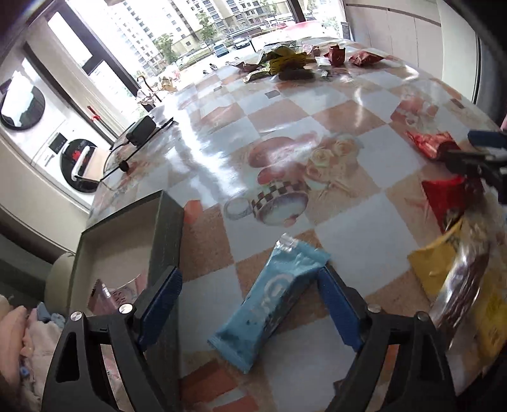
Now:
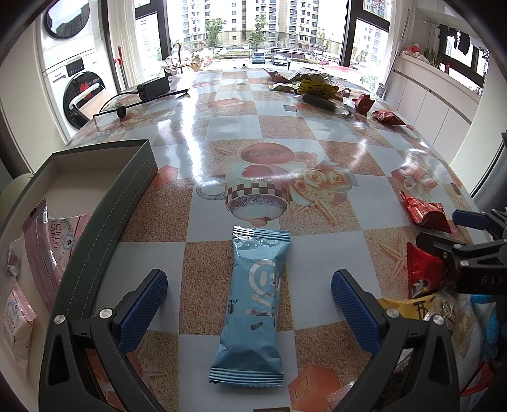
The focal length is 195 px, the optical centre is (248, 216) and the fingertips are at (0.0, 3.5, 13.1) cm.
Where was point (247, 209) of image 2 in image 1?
[274, 214]
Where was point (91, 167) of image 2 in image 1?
[124, 229]
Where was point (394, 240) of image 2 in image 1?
[416, 186]
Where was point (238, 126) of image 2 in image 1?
[234, 134]
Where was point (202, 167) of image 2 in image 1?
[221, 189]
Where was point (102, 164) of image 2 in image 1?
[132, 223]
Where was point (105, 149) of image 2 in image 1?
[128, 211]
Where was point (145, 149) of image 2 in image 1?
[165, 198]
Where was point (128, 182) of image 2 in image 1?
[162, 234]
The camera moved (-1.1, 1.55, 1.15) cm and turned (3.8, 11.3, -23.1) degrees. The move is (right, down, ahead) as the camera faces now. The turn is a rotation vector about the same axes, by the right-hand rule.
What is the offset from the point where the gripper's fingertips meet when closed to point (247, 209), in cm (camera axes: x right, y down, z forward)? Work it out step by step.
Match in image 1: (274, 214)
Lens distortion: small
Without the rotation = (274, 214) rotated by (-3.8, -11.3, 23.1) degrees = (233, 229)
Parallax in y = 229 − 209 = 20 px
Pixels from centre = 229 − 216 = 13 px
Depth = (focal length × move down − pixels from centre × move ahead) ÷ parallax = (195 × 1.55 − 13 × 1.15) ÷ 20 = (302.25 − 14.95) ÷ 20 = 287.3 ÷ 20 = 14.4 cm
Right of the camera = (x − centre x) × depth ÷ focal length = (247 − 248) × 14.4 ÷ 195 = -0.1 cm
Down from the camera = (y − centre y) × depth ÷ focal length = (209 − 216) × 14.4 ÷ 195 = -0.5 cm
From the fingertips = (right, down, depth) − fingertips = (-0.1, -0.5, 14.4) − (0.0, 3.5, 13.1) = (-0.1, -4.0, 1.3) cm
Between the fingers? no
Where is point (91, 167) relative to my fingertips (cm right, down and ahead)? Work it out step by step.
Match in image 1: (124, 229)
Lens distortion: too large to triangulate
Estimated depth ≈ 16.6 cm
Right of the camera ≈ -18.2 cm
Down from the camera ≈ -5.7 cm
From the fingertips = (right, down, depth) − fingertips = (-18.2, -5.7, 16.6) − (0.0, 3.5, 13.1) = (-18.2, -9.2, 3.5) cm
Between the fingers? no
